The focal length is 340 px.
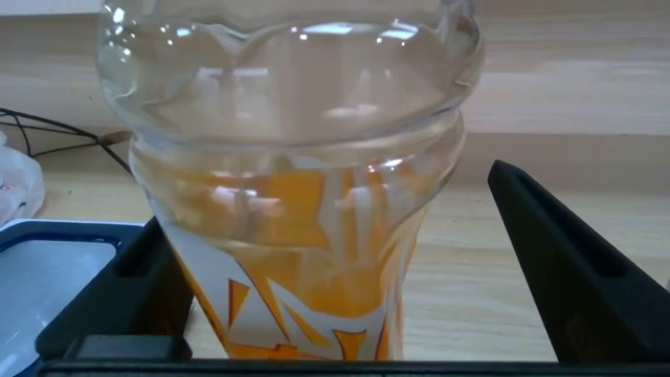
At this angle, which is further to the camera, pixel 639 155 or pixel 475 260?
pixel 639 155

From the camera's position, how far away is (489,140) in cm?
40.5

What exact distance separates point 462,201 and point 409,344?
155 millimetres

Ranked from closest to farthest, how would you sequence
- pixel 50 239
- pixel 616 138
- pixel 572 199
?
pixel 50 239 < pixel 572 199 < pixel 616 138

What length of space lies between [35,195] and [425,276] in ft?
1.163

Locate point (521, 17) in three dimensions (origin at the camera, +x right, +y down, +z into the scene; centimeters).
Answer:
(20.4, -18.5, 36.0)

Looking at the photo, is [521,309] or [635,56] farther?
[635,56]

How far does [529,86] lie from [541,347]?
0.307 meters

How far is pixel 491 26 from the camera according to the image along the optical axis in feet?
1.202

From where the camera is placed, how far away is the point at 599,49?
0.358 metres

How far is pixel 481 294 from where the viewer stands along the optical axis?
0.731ft

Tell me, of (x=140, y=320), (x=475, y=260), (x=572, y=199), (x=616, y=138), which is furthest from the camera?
(x=616, y=138)

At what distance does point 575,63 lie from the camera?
0.368 meters

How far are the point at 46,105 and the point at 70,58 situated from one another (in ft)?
0.322

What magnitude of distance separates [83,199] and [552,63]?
1.701ft

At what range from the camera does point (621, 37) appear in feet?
1.142

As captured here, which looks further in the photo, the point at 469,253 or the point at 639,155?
the point at 639,155

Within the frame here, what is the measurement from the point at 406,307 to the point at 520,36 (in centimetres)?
32.1

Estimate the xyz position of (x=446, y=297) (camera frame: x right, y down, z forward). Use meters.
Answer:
(0.075, 0.070, 0.222)

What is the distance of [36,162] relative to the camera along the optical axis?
1.151 feet

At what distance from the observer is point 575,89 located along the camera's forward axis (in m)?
0.383

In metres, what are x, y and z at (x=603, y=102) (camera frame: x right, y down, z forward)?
(0.312, -0.102, 0.386)

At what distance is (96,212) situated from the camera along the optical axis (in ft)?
1.071
